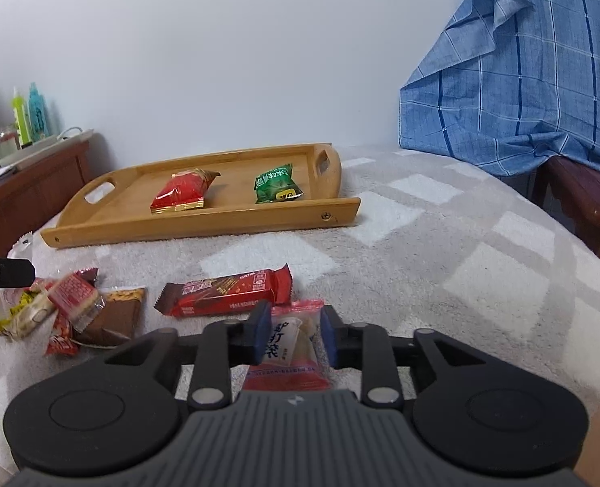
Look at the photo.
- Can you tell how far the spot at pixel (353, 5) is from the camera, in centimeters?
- 53 centimeters
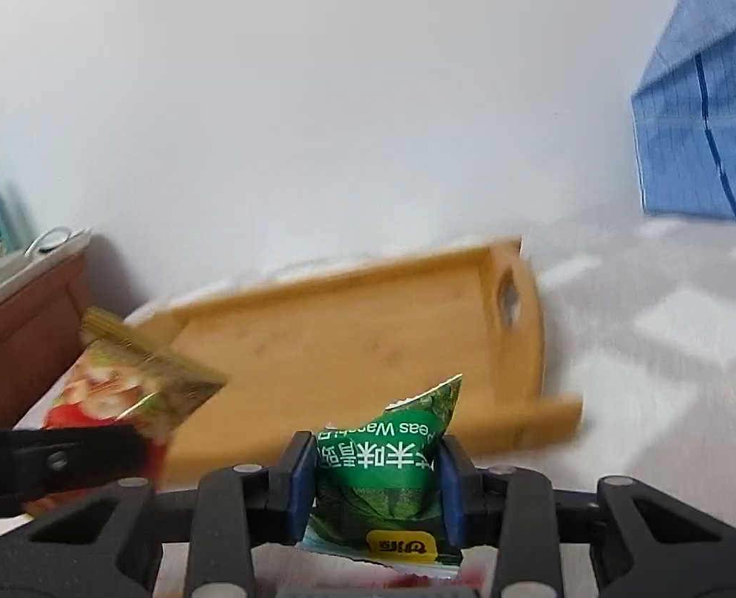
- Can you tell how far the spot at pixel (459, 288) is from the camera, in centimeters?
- 44 centimeters
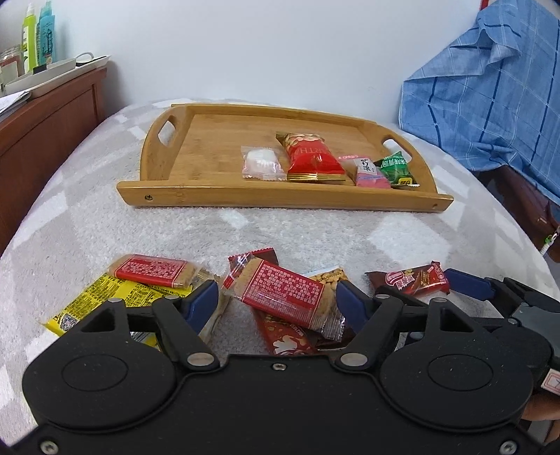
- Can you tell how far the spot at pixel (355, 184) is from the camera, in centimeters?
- 30 centimeters
